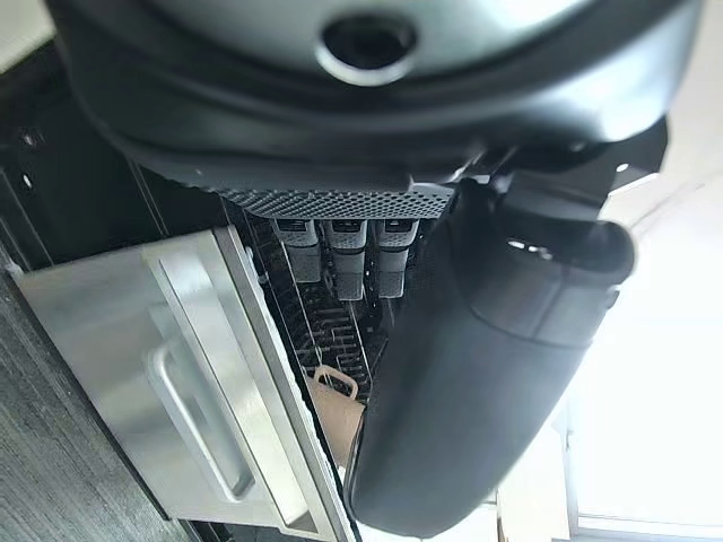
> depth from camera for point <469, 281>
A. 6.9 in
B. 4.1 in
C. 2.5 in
C. 2.5 in
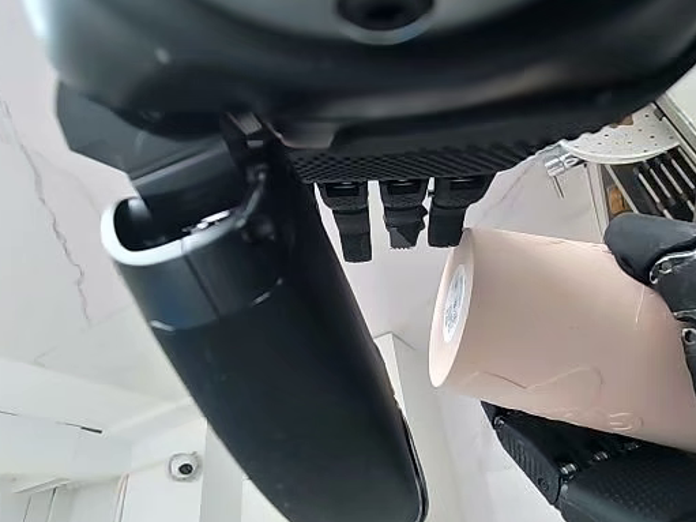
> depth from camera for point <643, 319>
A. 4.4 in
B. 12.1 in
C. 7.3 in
A. 4.4 in
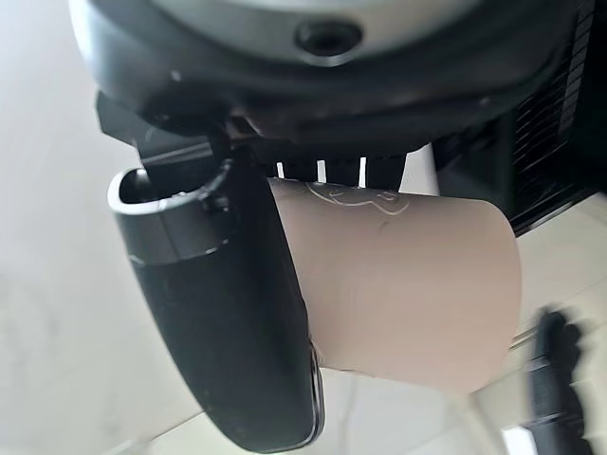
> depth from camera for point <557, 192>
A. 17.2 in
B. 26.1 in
A. 17.2 in
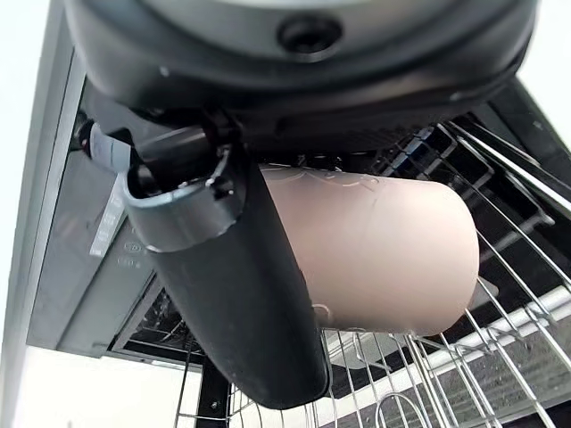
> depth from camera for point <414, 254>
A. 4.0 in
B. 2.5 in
A. 4.0 in
